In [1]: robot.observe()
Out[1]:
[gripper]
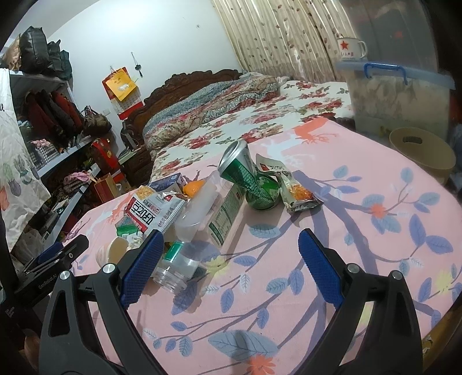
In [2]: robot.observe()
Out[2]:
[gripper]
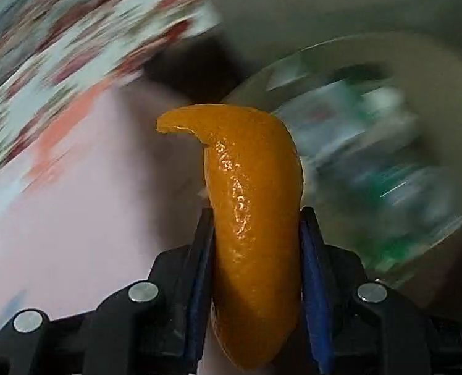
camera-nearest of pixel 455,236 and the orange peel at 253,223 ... The orange peel at 253,223
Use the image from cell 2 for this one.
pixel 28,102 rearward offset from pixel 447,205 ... 71.8 centimeters
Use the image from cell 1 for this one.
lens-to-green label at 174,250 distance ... 19.0 centimeters
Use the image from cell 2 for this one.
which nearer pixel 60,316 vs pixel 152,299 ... Pixel 152,299
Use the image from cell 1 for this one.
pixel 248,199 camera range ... 26.5 centimeters
